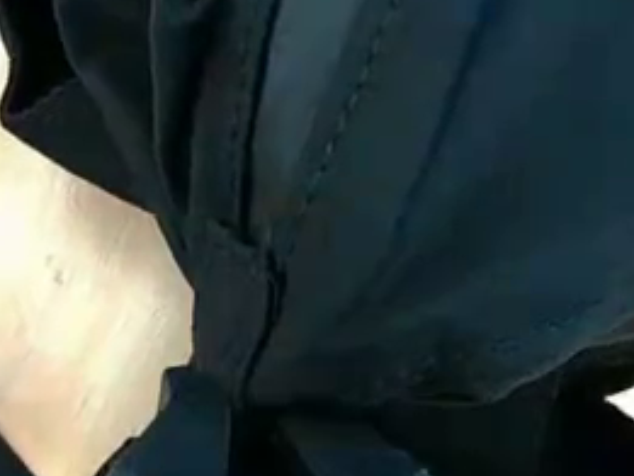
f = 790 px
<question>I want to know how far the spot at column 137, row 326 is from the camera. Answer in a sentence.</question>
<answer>The range from the camera to the spot at column 137, row 326 is 7.7 inches.</answer>
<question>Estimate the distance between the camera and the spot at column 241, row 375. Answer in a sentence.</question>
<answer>The picture puts the spot at column 241, row 375 at a depth of 3.7 inches.</answer>
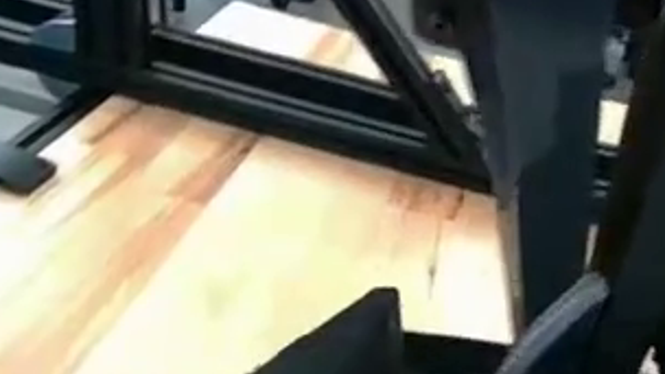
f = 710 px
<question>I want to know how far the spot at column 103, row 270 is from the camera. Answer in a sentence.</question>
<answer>The range from the camera to the spot at column 103, row 270 is 14.0 inches.</answer>
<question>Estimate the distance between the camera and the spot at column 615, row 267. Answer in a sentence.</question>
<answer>The picture puts the spot at column 615, row 267 at a depth of 3.8 inches.</answer>
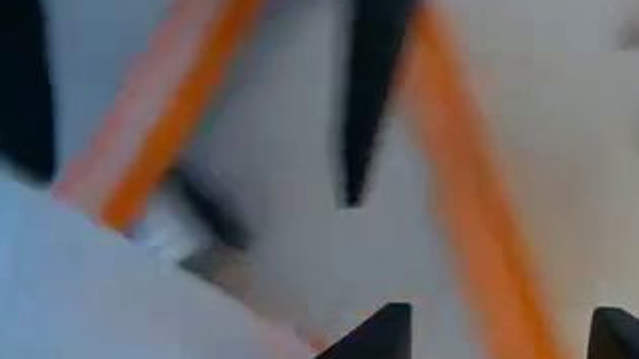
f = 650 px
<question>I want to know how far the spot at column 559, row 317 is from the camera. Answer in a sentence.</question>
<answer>The range from the camera to the spot at column 559, row 317 is 6.3 inches.</answer>
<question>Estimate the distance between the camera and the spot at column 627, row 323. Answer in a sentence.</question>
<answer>The picture puts the spot at column 627, row 323 at a depth of 3.5 inches.</answer>
